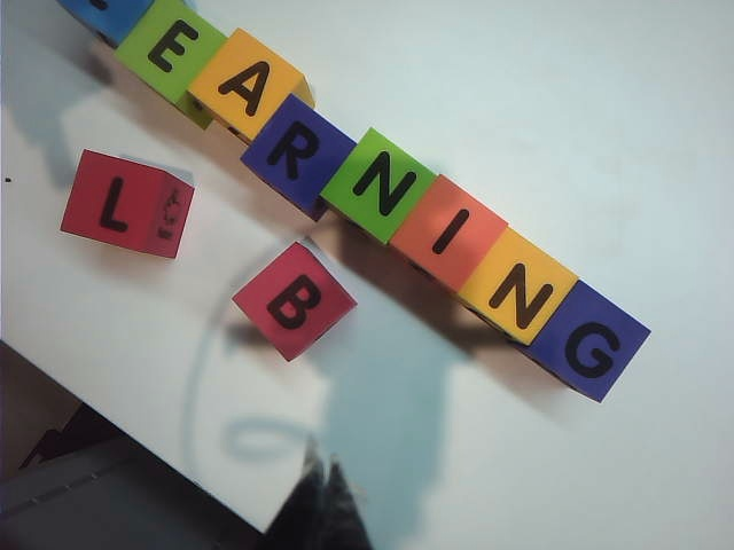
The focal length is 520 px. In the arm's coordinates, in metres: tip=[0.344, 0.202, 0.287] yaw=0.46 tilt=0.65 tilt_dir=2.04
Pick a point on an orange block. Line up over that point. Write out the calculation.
Orange block: pixel (450, 232)
Spot straight below the gripper: (368, 365)
Offset right in the image ≈ 0.048 m
Offset up in the image ≈ 0.082 m
Image right, in the arm's axes = (cos(yaw), sin(yaw)) = (cos(0.46), sin(0.46)) = (0.896, 0.444)
Image up, in the arm's axes = (-sin(yaw), cos(yaw)) = (-0.444, 0.896)
Move = offset right × image right + offset up × image up = 0.048 × (0.896, 0.444) + 0.082 × (-0.444, 0.896) = (0.007, 0.095) m
Goal = tip + move = (0.344, 0.202) + (0.007, 0.095) = (0.351, 0.297) m
Distance to move = √(0.007² + 0.095²) = 0.095 m
Already lined up (within 0.02 m)? 0.095 ≥ 0.02, so no
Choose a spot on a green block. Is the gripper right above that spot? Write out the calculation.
Green block: pixel (379, 201)
Spot straight below the gripper: (368, 365)
Offset right in the image ≈ 0.006 m
Offset up in the image ≈ 0.100 m
Image right, in the arm's axes = (cos(yaw), sin(yaw)) = (cos(0.46), sin(0.46)) = (0.896, 0.444)
Image up, in the arm's axes = (-sin(yaw), cos(yaw)) = (-0.444, 0.896)
Move = offset right × image right + offset up × image up = 0.006 × (0.896, 0.444) + 0.100 × (-0.444, 0.896) = (-0.039, 0.092) m
Goal = tip + move = (0.344, 0.202) + (-0.039, 0.092) = (0.305, 0.294) m
Distance to move = √((-0.039)² + 0.092²) = 0.100 m
Lined up (within 0.02 m)? 0.100 ≥ 0.02, so no
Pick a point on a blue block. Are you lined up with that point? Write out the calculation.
Blue block: pixel (299, 149)
Spot straight below the gripper: (368, 365)
Offset right in the image ≈ -0.041 m
Offset up in the image ≈ 0.130 m
Image right, in the arm's axes = (cos(yaw), sin(yaw)) = (cos(0.46), sin(0.46)) = (0.896, 0.444)
Image up, in the arm's axes = (-sin(yaw), cos(yaw)) = (-0.444, 0.896)
Move = offset right × image right + offset up × image up = -0.041 × (0.896, 0.444) + 0.130 × (-0.444, 0.896) = (-0.094, 0.098) m
Goal = tip + move = (0.344, 0.202) + (-0.094, 0.098) = (0.250, 0.300) m
Distance to move = √((-0.094)² + 0.098²) = 0.136 m
Lined up (within 0.02 m)? 0.136 ≥ 0.02, so no
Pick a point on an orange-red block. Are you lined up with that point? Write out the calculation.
Orange-red block: pixel (126, 203)
Spot straight below the gripper: (368, 365)
Offset right in the image ≈ -0.142 m
Offset up in the image ≈ 0.096 m
Image right, in the arm's axes = (cos(yaw), sin(yaw)) = (cos(0.46), sin(0.46)) = (0.896, 0.444)
Image up, in the arm's axes = (-sin(yaw), cos(yaw)) = (-0.444, 0.896)
Move = offset right × image right + offset up × image up = -0.142 × (0.896, 0.444) + 0.096 × (-0.444, 0.896) = (-0.170, 0.023) m
Goal = tip + move = (0.344, 0.202) + (-0.170, 0.023) = (0.174, 0.225) m
Distance to move = √((-0.170)² + 0.023²) = 0.172 m
Lined up (within 0.02 m)? 0.172 ≥ 0.02, so no
